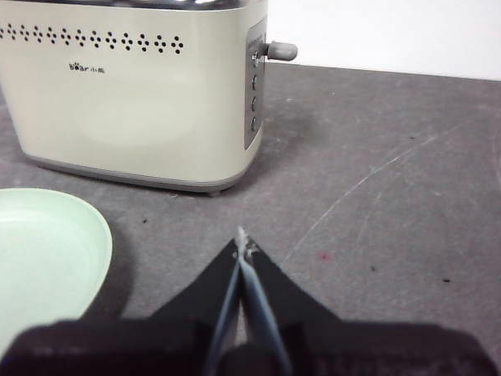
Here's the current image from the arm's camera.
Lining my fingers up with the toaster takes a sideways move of 8.8cm left.
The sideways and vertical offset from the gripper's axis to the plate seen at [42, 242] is 15.7cm left and 8.5cm down.
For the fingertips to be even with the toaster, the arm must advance 19.5cm.
